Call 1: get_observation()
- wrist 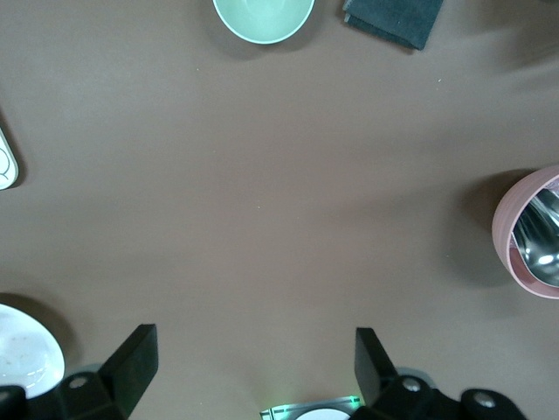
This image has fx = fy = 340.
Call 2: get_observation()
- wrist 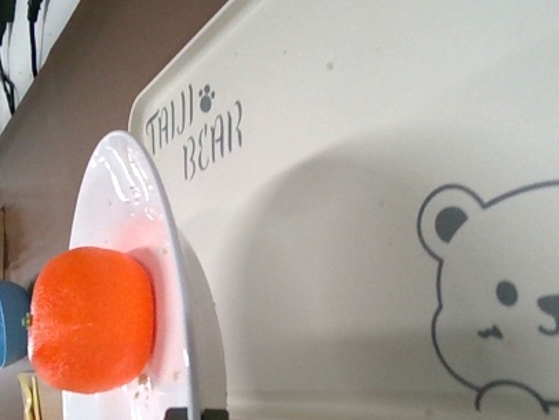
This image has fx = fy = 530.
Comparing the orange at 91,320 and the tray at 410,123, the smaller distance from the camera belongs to the orange.
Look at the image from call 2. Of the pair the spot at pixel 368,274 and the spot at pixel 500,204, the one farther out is the spot at pixel 368,274.
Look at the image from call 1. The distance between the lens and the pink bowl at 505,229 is 45.9 cm.
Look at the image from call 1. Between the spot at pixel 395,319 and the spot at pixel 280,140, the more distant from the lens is the spot at pixel 395,319.
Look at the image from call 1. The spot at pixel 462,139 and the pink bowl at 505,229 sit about 14.0 cm from each other.
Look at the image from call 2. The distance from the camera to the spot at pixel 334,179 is 29.0 cm.
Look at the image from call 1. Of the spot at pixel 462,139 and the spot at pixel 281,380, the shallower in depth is the spot at pixel 462,139.
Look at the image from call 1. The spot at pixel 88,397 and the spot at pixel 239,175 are 41.6 cm apart.
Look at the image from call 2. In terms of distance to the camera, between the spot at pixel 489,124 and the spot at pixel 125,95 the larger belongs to the spot at pixel 125,95.
